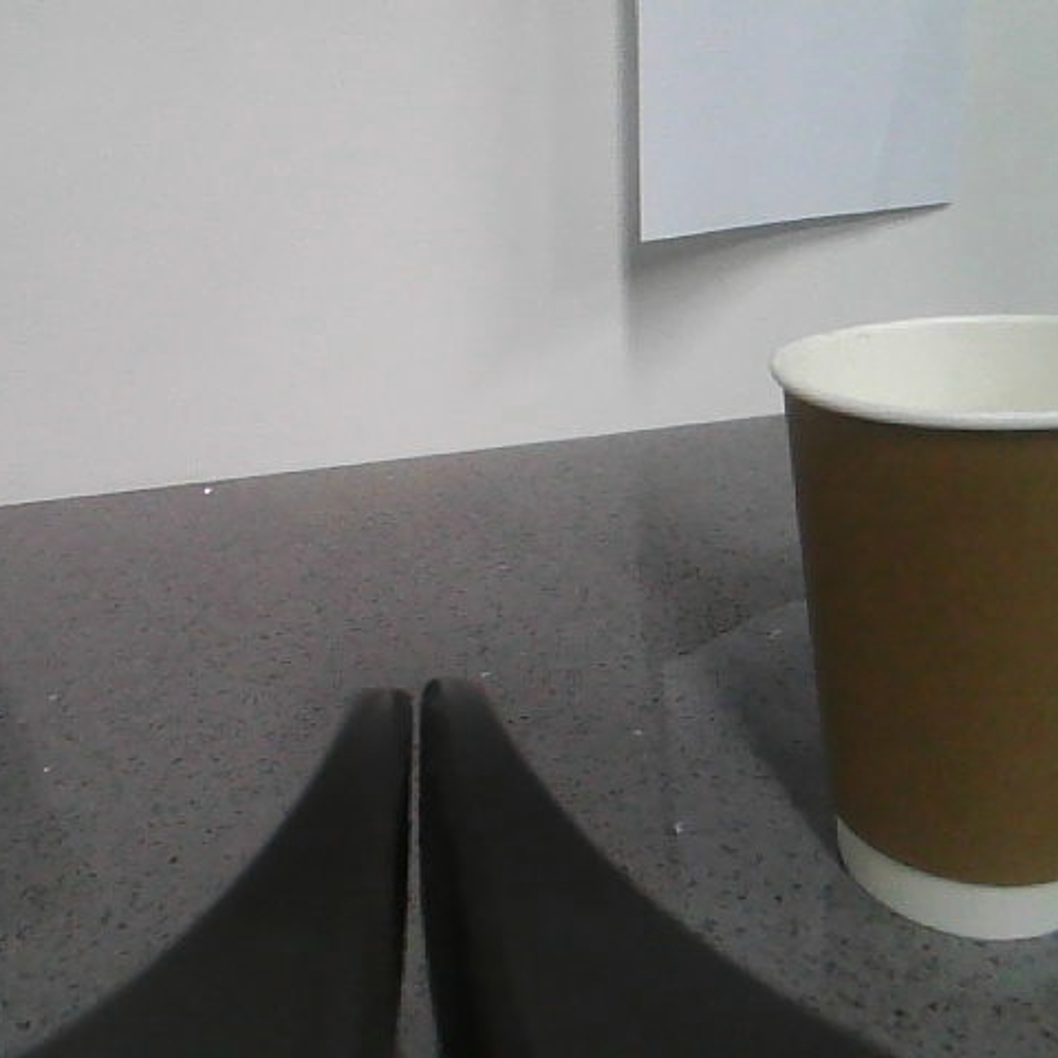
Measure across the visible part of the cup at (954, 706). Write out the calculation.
Real span ≈ 14.6 cm
Edges: (954, 318), (954, 933)
Span in pixels = 933 − 318 = 615 px
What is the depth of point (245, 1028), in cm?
6.1
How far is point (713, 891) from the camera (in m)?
0.278
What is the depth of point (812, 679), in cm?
36.7
